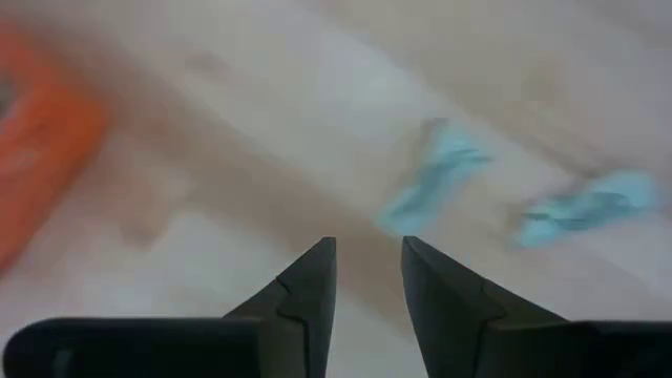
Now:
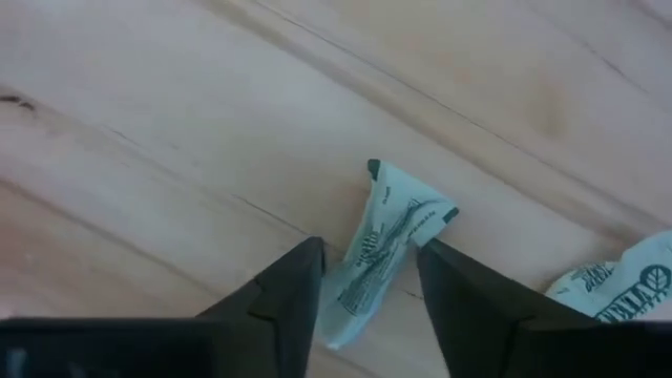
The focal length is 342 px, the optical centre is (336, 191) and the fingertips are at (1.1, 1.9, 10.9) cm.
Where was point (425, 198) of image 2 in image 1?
[465, 148]
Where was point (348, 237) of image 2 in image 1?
[411, 168]
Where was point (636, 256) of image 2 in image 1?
[603, 188]
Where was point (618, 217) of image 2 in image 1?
[590, 161]
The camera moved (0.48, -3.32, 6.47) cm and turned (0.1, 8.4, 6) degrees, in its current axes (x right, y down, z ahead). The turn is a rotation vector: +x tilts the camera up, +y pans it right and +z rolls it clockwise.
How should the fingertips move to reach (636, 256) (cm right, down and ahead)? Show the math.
Same point in image 1: (603, 188)
Lens distortion: small
With the camera's turn undone = (603, 188) rotated by (-0.1, -8.4, -6) degrees = (529, 166)
Parallax in x = 529 − 636 = -107 px
Pixels from centre = 529 − 336 = 193 px
Depth = (focal length × move right − pixels from centre × move ahead) ÷ parallax = (342 × 0.48 − 193 × 6.47) ÷ (-107) = (164.16 − 1248.71) ÷ (-107) = -1084.55 ÷ (-107) = 10.1 cm
Right of the camera ≈ 9.0 cm
Down from the camera ≈ 2.0 cm
From the fingertips = (right, down, depth) − fingertips = (9.0, 2.0, 10.1) − (1.1, 1.9, 10.9) = (7.9, 0.1, -0.8) cm
Between the fingers? no
